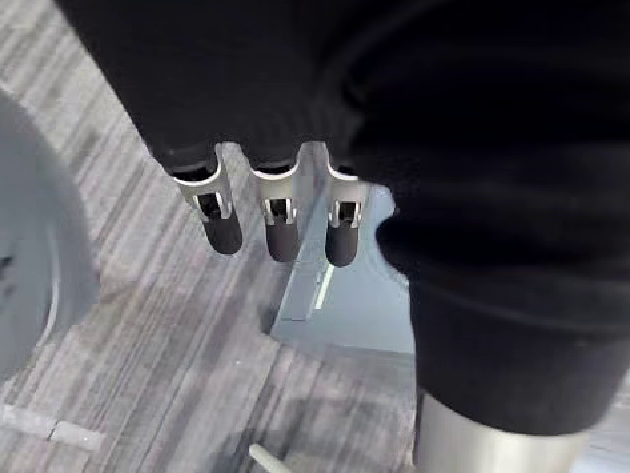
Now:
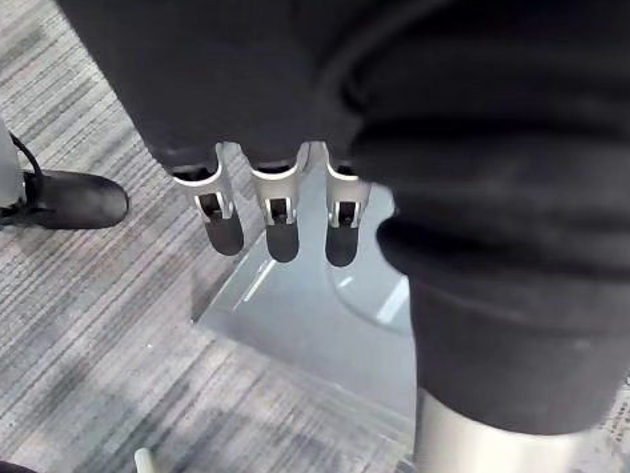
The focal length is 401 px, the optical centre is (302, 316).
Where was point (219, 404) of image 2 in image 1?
[298, 394]
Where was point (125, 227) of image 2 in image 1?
[198, 274]
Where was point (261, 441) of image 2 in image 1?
[336, 415]
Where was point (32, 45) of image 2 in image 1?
[93, 146]
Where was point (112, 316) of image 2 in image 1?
[207, 347]
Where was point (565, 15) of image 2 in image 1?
on the gripper
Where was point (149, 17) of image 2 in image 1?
on the gripper
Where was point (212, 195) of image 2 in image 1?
on the gripper
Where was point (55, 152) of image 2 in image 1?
[134, 229]
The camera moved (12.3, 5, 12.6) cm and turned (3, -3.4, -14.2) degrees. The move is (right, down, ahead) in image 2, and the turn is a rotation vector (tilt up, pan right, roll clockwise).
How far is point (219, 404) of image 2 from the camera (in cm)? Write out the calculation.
Match in image 1: (298, 394)
Lens distortion: small
With the camera's turn undone = (298, 394) rotated by (-3, 3.4, 14.2) degrees = (300, 415)
Disparity in x = 300 - 219 = 81 px
Pixels from centre = 300 - 302 = -2 px
Depth = (focal length * move right - pixels from centre * move ahead) / disparity = (401 * 12.3 - (-2) * 12.6) / 81 = (4932.3 - (-25.2)) / 81 = 4957.5 / 81 = 61.2 cm
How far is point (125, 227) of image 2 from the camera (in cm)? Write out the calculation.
Match in image 1: (198, 274)
Lens distortion: small
With the camera's turn undone = (198, 274) rotated by (-3, 3.4, 14.2) degrees = (234, 274)
Disparity in x = 234 - 125 = 109 px
Pixels from centre = 234 - 302 = -68 px
Depth = (focal length * move right - pixels from centre * move ahead) / disparity = (401 * 12.3 - (-68) * 12.6) / 109 = (4932.3 - (-856.8)) / 109 = 5789.1 / 109 = 53.1 cm
